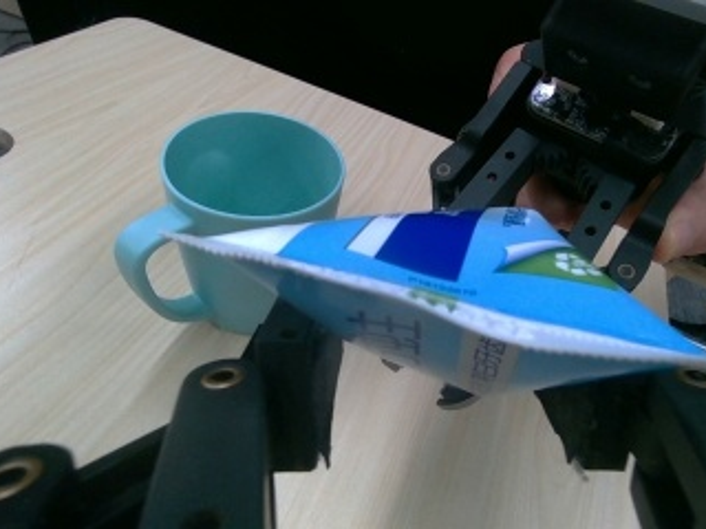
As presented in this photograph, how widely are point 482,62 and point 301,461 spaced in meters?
0.684

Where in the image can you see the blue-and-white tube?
(471, 289)

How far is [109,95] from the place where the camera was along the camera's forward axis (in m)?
0.424

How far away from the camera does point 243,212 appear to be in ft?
0.978

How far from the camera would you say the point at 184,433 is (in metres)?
0.062

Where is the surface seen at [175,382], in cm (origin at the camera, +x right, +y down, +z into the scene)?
(-9.3, 6.2, 25.9)

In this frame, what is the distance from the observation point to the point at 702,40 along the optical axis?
12.1cm

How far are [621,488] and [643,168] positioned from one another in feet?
0.629

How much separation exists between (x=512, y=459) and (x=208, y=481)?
242mm

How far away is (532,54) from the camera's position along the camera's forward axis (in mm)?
177

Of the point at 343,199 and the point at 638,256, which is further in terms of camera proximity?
the point at 343,199

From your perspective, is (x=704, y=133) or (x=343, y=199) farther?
(x=343, y=199)

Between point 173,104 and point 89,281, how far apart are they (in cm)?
20.6

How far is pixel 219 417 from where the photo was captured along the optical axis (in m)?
0.064

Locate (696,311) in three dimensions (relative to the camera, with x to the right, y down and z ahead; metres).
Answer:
(0.981, 0.136, 1.295)

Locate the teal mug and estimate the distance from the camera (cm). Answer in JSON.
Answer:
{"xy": [252, 186], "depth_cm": 29.0}

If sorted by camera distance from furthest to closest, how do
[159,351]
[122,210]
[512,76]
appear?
[122,210] → [159,351] → [512,76]

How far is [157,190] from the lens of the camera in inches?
14.00

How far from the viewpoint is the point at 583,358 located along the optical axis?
0.206 ft
